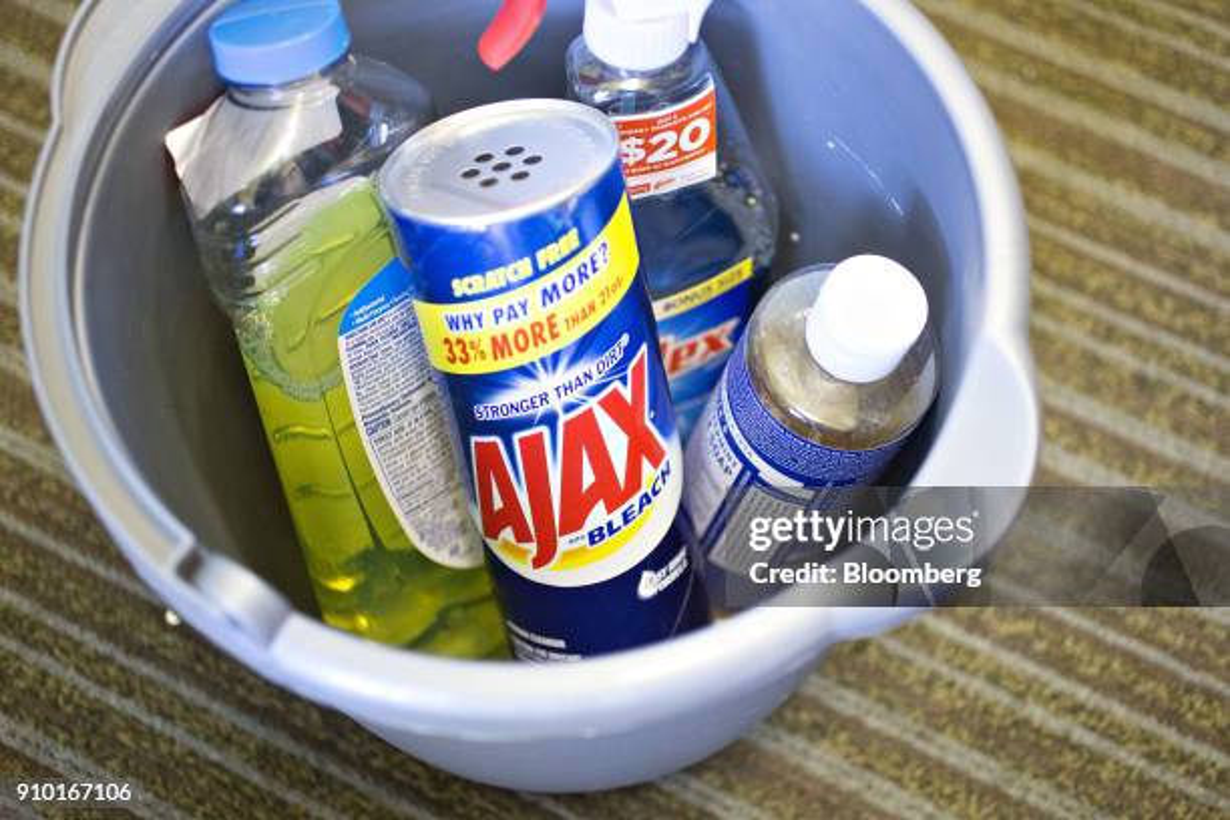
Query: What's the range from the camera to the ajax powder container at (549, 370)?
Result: 613 mm.
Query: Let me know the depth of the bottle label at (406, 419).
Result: 678 mm.
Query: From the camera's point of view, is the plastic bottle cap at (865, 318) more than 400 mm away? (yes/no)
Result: Yes.
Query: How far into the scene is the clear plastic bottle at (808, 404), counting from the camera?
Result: 649 mm.
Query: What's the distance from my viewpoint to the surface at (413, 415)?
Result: 679 mm.
